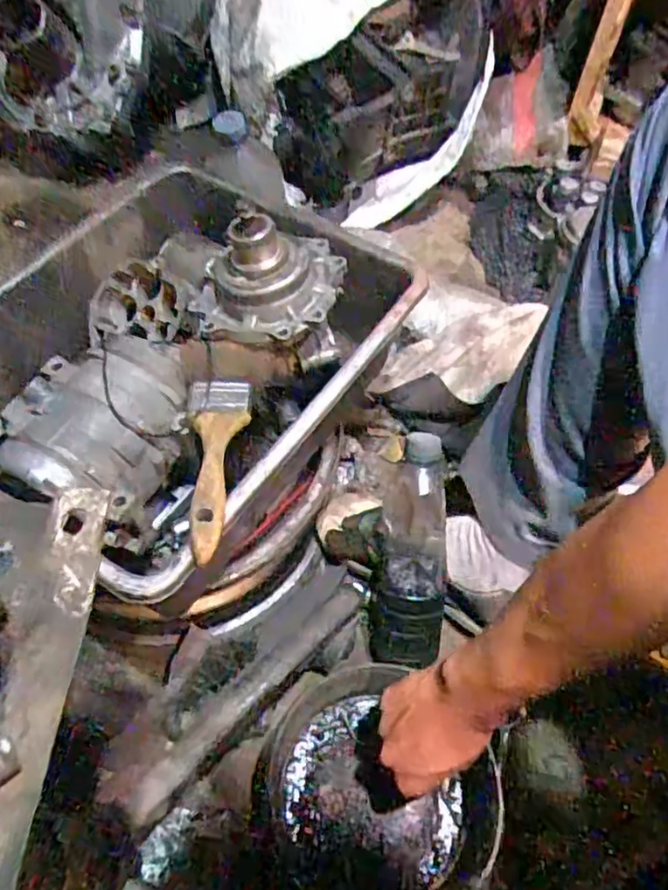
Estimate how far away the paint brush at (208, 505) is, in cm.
45.4
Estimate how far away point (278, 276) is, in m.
0.486
